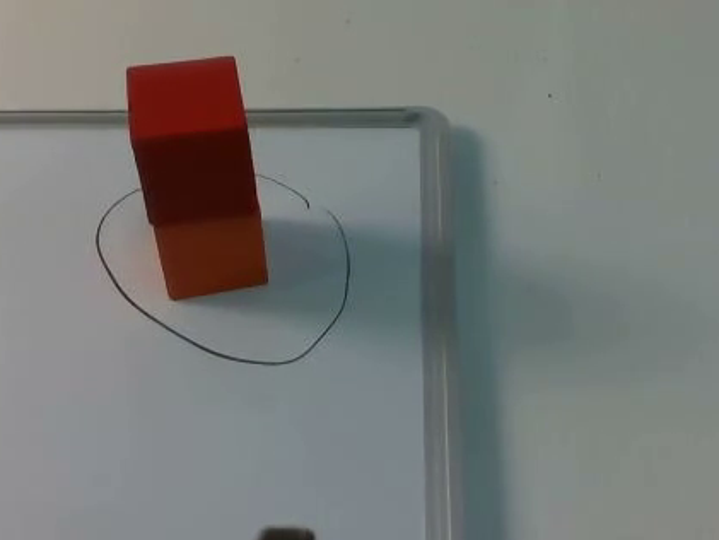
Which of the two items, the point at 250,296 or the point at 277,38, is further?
the point at 277,38

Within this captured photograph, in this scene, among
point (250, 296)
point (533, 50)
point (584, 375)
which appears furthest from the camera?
point (533, 50)

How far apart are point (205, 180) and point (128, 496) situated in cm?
13.6

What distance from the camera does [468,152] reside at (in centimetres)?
57.7

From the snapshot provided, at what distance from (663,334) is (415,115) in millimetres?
194

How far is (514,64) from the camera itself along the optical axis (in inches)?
24.81

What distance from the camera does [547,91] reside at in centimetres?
61.1

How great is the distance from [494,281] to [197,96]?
0.169 metres

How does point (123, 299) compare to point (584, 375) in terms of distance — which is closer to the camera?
point (584, 375)

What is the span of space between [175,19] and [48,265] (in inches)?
8.90

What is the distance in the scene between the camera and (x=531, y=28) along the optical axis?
2.152ft

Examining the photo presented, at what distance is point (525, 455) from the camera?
1.440 feet

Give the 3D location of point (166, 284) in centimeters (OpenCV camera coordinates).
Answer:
(-9.1, 0.7, 48.9)

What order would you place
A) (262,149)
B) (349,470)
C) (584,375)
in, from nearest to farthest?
(349,470)
(584,375)
(262,149)

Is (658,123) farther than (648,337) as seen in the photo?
Yes

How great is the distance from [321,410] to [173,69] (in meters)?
0.161

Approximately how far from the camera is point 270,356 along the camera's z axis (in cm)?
47.6

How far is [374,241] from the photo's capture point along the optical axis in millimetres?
526

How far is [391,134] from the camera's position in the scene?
23.01 inches

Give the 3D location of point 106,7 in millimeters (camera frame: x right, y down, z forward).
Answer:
(-164, -170, 690)

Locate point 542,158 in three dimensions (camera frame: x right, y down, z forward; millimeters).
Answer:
(99, -61, 571)

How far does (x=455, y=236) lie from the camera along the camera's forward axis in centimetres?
53.1

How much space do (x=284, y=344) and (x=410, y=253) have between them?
0.084 m
